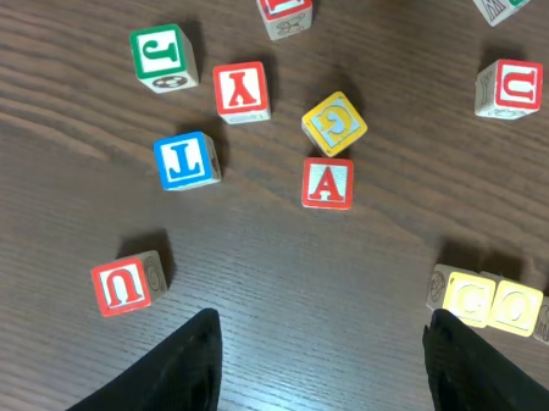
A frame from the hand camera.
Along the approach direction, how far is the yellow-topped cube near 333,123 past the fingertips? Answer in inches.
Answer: 6.5
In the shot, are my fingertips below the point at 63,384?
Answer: No
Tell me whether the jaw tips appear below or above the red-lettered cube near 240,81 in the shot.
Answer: Below
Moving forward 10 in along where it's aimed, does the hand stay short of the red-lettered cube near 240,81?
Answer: No
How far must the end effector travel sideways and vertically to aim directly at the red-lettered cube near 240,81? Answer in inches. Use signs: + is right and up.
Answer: -1.9, 1.1
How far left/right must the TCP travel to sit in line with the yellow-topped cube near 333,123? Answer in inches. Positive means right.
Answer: 0.3
